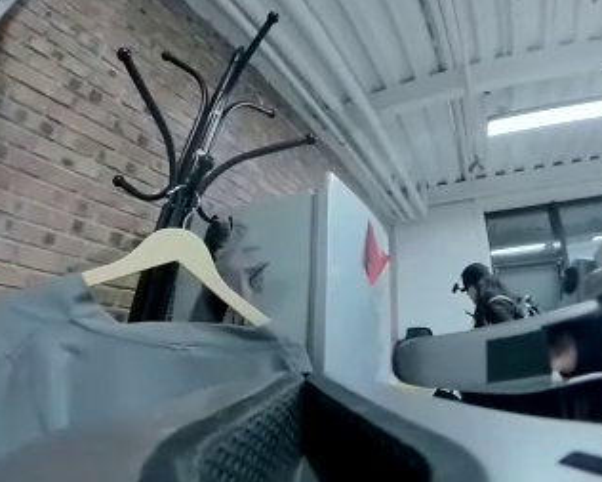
Q1. Using depth, how far is the point near [75, 359] from pixel [138, 44], in centimetres? Roughly is fine. Digits only.
A1. 114

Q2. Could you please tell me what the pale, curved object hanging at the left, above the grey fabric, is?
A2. A clothes hanger.

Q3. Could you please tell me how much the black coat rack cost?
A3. I'm sorry, but the photo can't show what the coat rack cost.

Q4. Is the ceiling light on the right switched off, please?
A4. No, it's lit.

